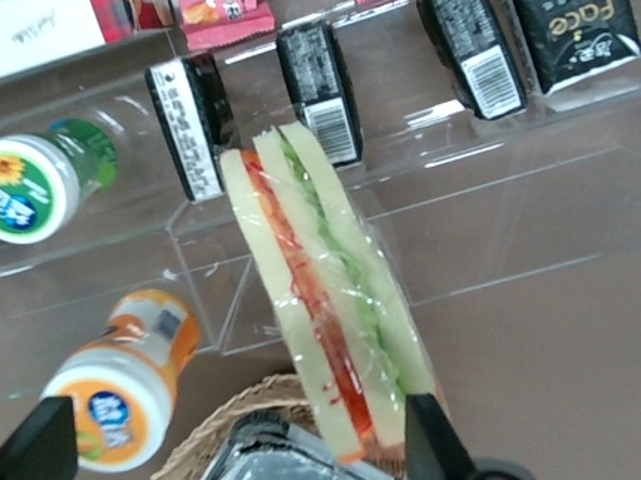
Input: Looking at this frame, should the TCP go left to align with the sandwich near (327,292)?
Output: No
Input: Forward distance along the gripper's axis, fingertips to the sandwich near (327,292) (cm)?
Output: 8.1 cm
Input: How much do I need to move up or down, in my own frame, to center the gripper on the sandwich near (327,292) (cm)?
Output: Up 0.7 cm
